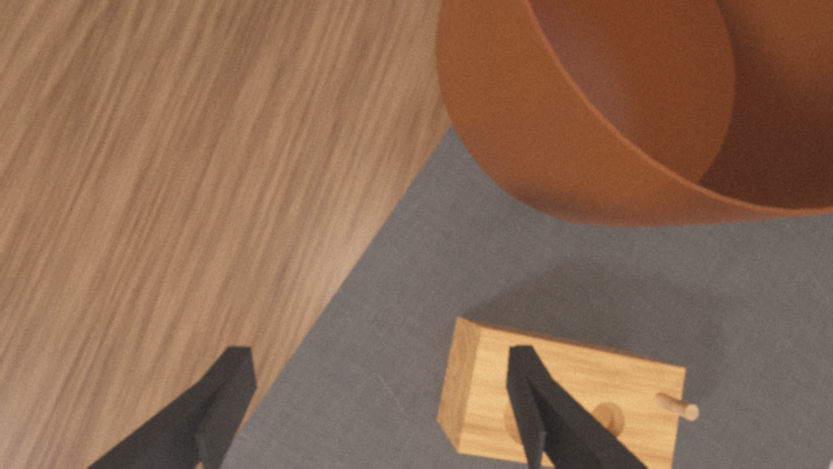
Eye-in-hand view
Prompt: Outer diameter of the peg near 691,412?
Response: About 7 mm.

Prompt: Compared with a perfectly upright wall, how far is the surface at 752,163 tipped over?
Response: About 5°.

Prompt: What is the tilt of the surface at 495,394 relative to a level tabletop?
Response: About 0°.

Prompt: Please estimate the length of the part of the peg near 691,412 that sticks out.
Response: About 20 mm.

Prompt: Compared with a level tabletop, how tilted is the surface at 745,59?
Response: About 83°.

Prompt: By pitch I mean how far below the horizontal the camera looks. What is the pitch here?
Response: About 79°.

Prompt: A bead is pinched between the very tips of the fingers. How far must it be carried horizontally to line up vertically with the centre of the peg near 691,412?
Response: About 150 mm.

